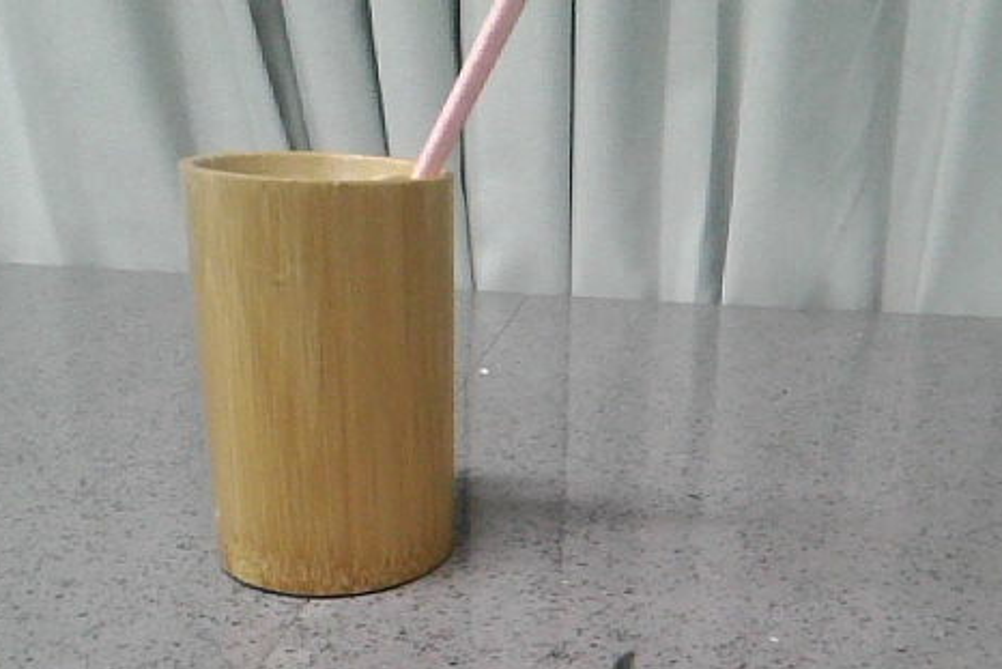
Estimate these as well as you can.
**Can you estimate how wide the bamboo cylinder actually is, in cm? Round it. Digits only.**
8

**What is the real-world size of the bamboo cylinder at its longest, in cm? Round it. Digits only.**
15

